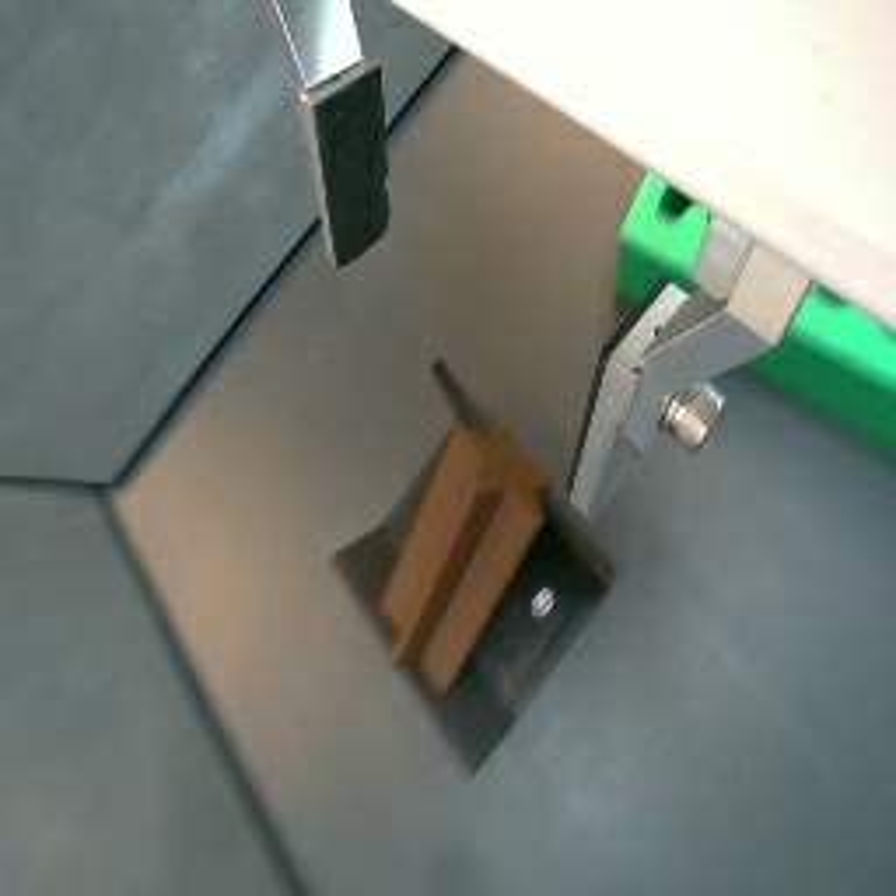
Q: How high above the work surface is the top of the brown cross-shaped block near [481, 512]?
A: It reaches 10.5 centimetres.
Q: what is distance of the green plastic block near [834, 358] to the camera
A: 26.7 centimetres from the camera.
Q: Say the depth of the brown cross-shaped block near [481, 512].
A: It's 24.5 centimetres away.
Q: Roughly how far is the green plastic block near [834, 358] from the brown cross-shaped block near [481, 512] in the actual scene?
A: Just about 18.7 centimetres.
